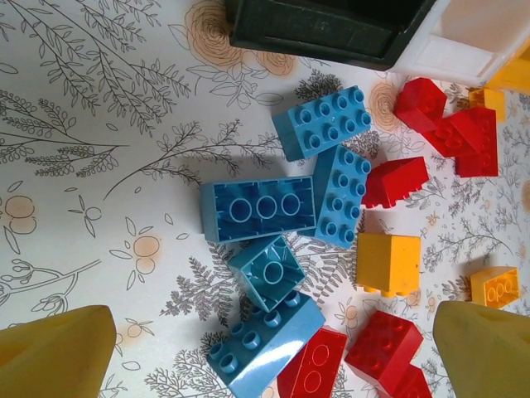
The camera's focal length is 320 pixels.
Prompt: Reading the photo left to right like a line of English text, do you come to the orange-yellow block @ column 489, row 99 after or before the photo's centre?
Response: after

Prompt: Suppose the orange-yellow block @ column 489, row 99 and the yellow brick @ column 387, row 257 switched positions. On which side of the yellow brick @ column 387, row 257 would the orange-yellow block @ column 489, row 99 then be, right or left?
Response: left

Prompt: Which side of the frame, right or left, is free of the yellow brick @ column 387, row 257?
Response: left

